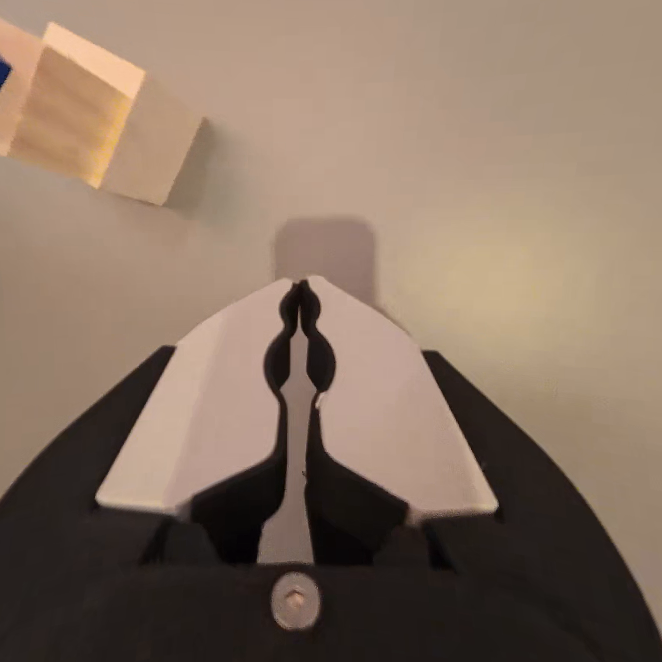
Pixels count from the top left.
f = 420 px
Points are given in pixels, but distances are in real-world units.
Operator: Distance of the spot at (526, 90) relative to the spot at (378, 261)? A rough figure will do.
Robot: About 0.09m.
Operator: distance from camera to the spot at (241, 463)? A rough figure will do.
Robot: About 0.07m.
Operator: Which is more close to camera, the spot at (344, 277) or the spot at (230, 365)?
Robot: The spot at (230, 365).
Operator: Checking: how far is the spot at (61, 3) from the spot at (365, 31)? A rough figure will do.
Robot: About 0.17m.
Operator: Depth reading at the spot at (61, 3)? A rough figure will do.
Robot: About 0.21m.
